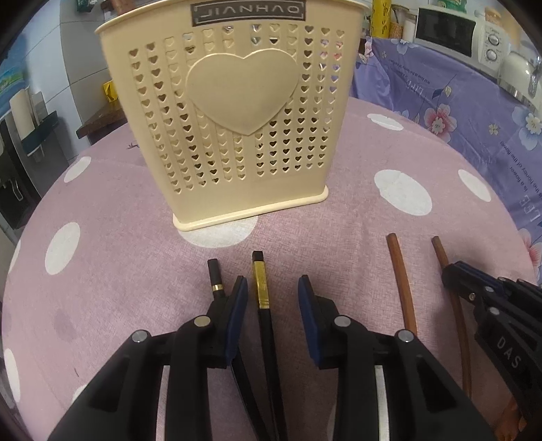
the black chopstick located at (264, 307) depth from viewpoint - 5 inches
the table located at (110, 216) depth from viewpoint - 7 inches
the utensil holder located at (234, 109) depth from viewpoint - 4 inches
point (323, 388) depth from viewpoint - 3 inches
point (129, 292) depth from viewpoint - 5 inches
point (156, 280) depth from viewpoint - 5 inches
